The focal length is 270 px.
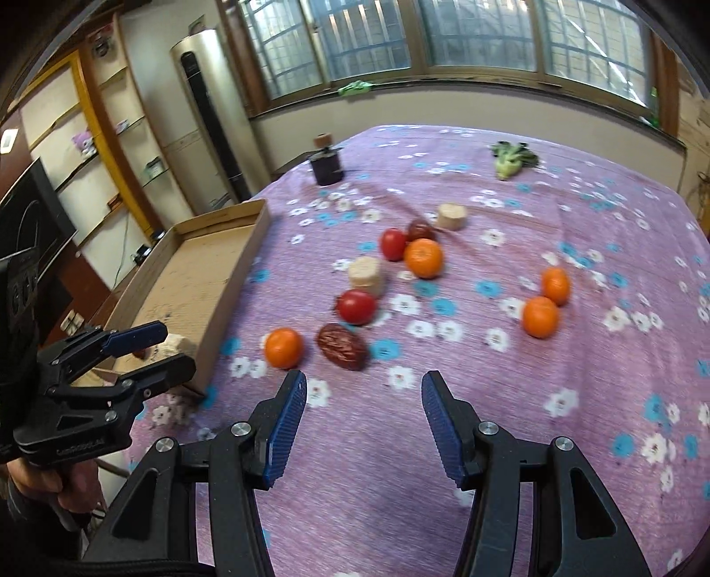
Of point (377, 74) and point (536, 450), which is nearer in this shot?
point (536, 450)

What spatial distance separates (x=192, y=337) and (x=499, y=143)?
2.011 ft

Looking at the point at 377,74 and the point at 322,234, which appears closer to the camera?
the point at 322,234

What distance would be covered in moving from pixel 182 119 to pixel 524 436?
2.423m

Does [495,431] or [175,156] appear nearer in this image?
[495,431]

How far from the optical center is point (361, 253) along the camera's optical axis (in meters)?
0.301

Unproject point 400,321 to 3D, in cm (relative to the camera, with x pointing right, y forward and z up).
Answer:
(3.2, 22.6, -1.3)

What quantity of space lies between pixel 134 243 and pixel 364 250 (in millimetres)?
2177

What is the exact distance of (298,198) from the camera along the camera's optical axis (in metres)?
0.443

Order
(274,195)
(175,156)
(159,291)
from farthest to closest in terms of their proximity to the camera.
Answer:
1. (175,156)
2. (274,195)
3. (159,291)

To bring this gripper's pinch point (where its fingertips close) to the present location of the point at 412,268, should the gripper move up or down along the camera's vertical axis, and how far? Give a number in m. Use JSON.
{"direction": "up", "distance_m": 0.071}

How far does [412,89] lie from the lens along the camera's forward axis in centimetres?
103.8

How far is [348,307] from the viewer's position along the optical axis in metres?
0.221

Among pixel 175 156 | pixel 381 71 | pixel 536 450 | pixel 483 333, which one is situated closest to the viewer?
pixel 536 450

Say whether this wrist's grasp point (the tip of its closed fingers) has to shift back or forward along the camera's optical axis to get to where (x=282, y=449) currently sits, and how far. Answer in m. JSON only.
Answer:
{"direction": "back", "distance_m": 0.050}

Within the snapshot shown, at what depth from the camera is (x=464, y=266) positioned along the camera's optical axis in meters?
0.250

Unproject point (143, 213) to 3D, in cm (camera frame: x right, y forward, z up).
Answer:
(-159.8, 144.0, 67.7)

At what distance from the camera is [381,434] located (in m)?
0.168

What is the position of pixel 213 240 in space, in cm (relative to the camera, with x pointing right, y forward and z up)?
(-24.6, 39.5, 10.8)

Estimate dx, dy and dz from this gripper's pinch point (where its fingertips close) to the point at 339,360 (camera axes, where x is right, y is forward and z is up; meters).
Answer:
(-0.018, 0.072, -0.004)

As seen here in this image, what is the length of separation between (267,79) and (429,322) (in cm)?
237.3

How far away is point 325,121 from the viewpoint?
1.444m

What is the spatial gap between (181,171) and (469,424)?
234.6 cm

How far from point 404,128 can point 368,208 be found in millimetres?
479

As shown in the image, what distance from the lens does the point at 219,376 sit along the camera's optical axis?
22.7 centimetres

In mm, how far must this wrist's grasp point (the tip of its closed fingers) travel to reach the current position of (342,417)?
69

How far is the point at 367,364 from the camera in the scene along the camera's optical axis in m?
0.207
